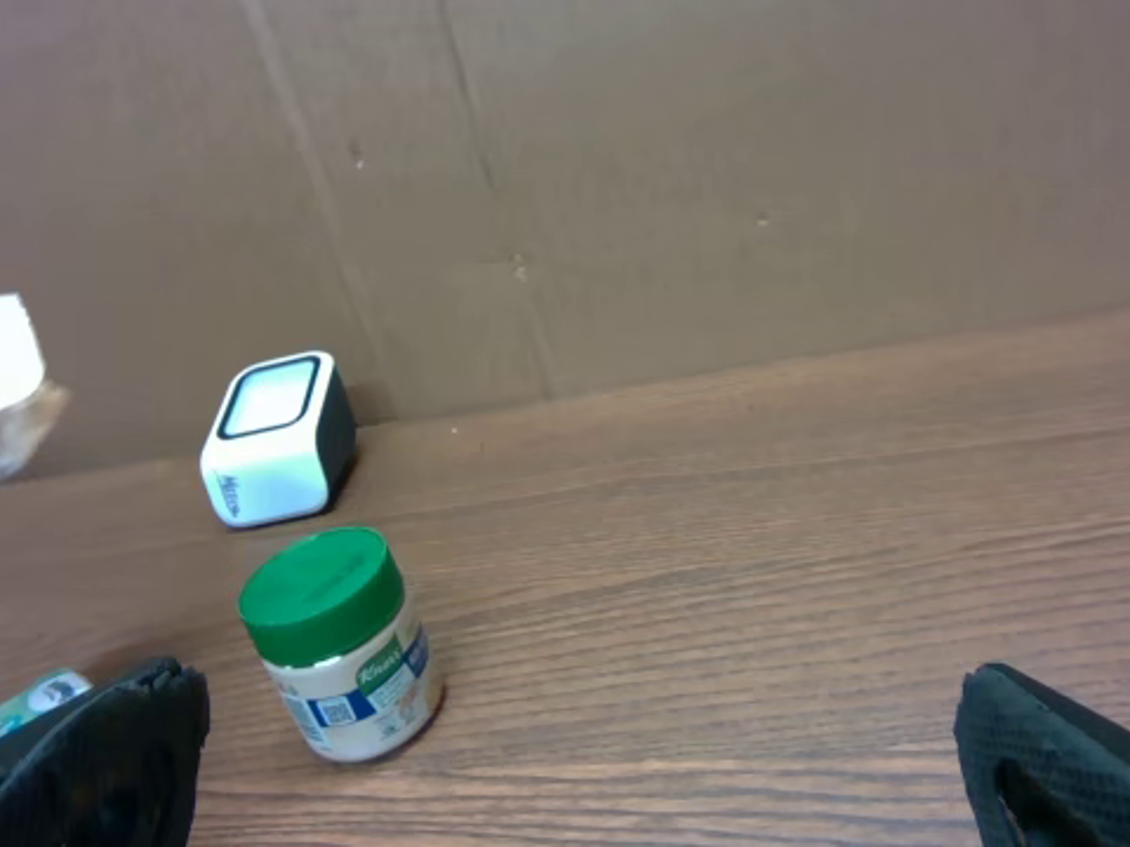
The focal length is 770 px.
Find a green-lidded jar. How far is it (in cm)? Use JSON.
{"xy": [328, 610], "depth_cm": 30.2}
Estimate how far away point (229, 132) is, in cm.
59.4
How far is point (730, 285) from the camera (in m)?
0.59
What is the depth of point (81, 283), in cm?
68.1
